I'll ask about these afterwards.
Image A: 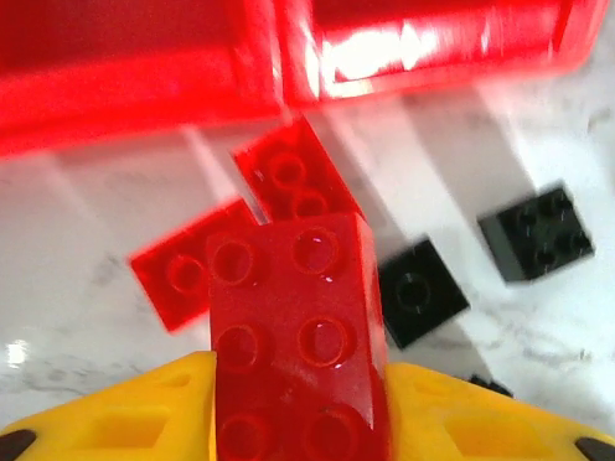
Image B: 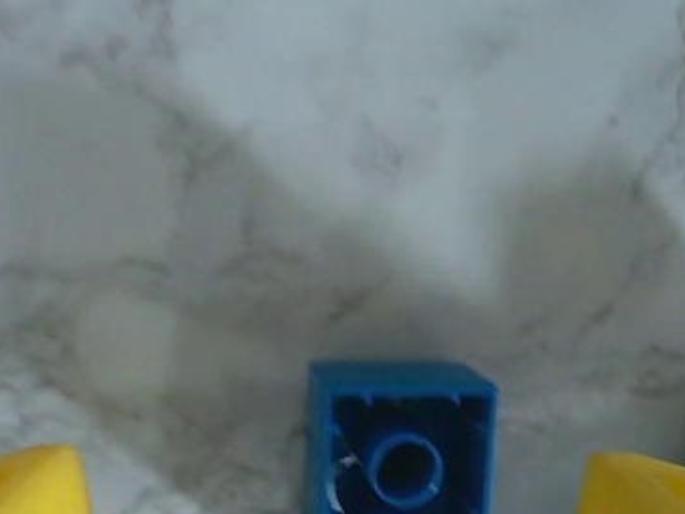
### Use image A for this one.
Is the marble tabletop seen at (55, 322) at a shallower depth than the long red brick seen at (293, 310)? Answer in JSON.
{"value": false}

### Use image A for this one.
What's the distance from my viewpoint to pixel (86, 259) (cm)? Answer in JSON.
{"value_cm": 19.4}

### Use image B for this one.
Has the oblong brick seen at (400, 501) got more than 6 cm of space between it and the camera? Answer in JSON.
{"value": true}

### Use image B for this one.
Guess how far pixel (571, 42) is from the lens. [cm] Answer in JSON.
{"value_cm": 15.5}

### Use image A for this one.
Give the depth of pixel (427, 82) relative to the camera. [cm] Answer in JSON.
{"value_cm": 18.4}

